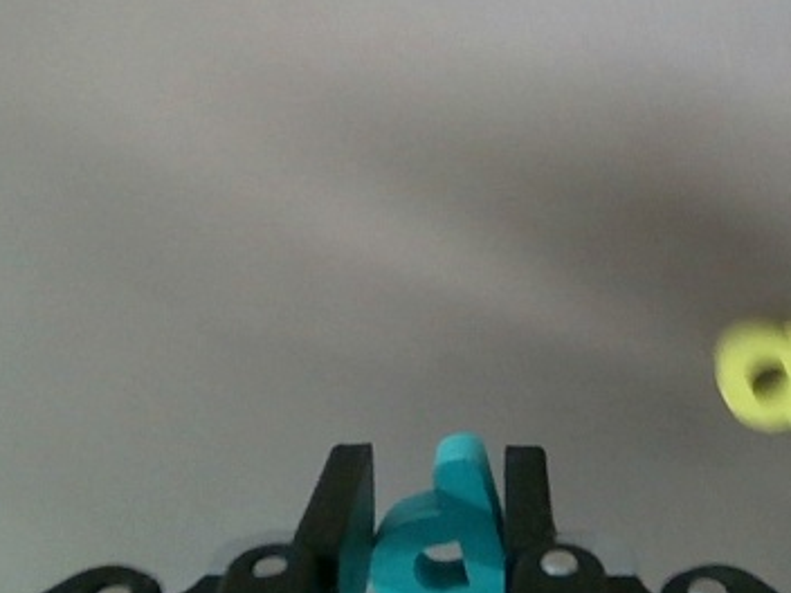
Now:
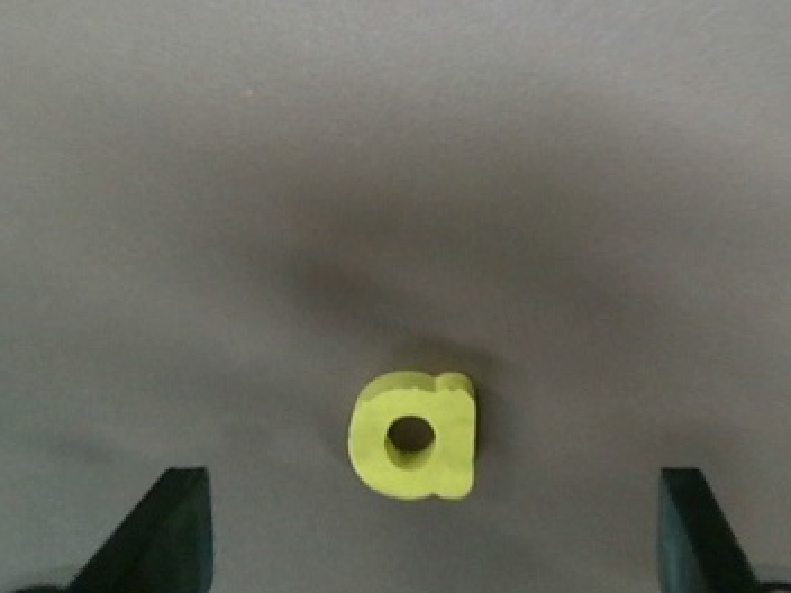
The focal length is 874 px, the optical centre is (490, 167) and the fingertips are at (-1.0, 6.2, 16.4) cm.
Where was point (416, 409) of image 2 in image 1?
[777, 356]
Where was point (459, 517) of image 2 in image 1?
out of view
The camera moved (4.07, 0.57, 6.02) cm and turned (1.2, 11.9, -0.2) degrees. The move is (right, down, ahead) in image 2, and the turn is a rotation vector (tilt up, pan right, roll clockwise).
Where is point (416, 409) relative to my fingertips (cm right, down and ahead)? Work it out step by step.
Same point in image 1: (777, 356)
Lens distortion: small
Corrected for the turn = (777, 356) rotated by (-1.2, -11.9, 0.2) degrees = (586, 367)
Disparity in x = 586 - 416 = 170 px
Pixels from centre = 586 - 490 = 96 px
Depth = (focal length × move right - pixels from centre × move ahead) / disparity = (874 × 4.07 - 96 × 6.02) / 170 = (3557.18 - 577.92) / 170 = 2979.26 / 170 = 17.5 cm
Right of the camera = (x - centre x) × depth / focal length = (416 - 490) × 17.5 / 874 = -1.5 cm
Down from the camera = (y - centre y) × depth / focal length = (409 - 167) × 17.5 / 874 = 4.8 cm
From the fingertips = (right, down, depth) - fingertips = (-1.5, 4.8, 17.5) - (-1.0, 6.2, 16.4) = (-0.5, -1.4, 1.1) cm
Would the fingertips close on that exact spot? maybe
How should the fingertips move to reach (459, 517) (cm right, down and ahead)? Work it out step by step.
Same point in image 1: out of view, so can't triangulate
Depth ≈ 18.6 cm
Right of the camera = (x - centre x) × depth / focal length = (459 - 490) × 18.6 / 874 = -0.7 cm
Down from the camera = (y - centre y) × depth / focal length = (517 - 167) × 18.6 / 874 = 7.4 cm
From the fingertips = (right, down, depth) - fingertips = (-0.7, 7.4, 18.6) - (-1.0, 6.2, 16.4) = (0.3, 1.2, 2.2) cm
Would the fingertips close on that exact spot? no
